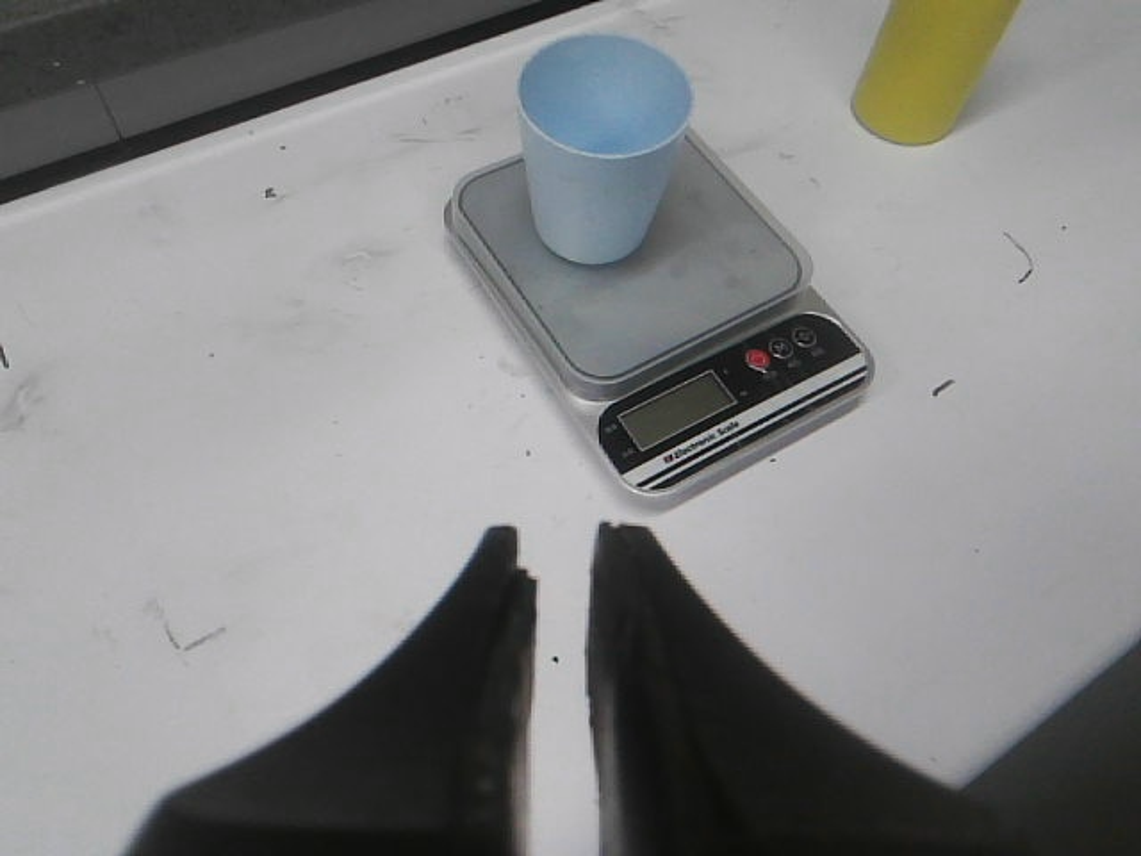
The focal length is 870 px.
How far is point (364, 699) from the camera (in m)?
0.077
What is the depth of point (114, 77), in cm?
45.7
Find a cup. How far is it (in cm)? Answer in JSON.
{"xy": [603, 98], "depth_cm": 40.7}
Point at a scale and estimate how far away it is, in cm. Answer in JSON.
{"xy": [696, 355], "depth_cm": 41.8}
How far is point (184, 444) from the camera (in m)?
0.405
